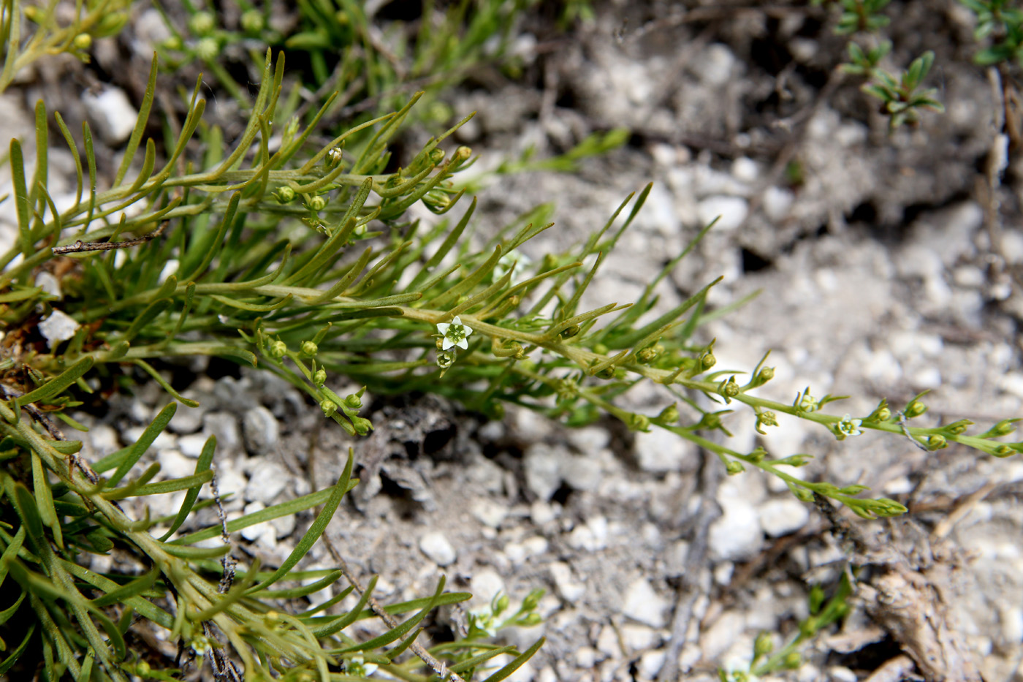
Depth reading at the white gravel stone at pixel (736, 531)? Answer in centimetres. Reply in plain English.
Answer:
Maybe 15.8cm.
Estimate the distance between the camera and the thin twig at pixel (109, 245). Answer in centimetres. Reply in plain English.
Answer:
I'd say 12.0cm.
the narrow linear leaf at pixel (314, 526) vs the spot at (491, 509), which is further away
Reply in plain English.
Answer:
I'd go with the spot at (491, 509).
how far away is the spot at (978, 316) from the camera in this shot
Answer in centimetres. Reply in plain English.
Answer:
Estimated at 18.4cm.
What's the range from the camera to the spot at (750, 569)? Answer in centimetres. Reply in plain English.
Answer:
It's roughly 15.9cm from the lens.
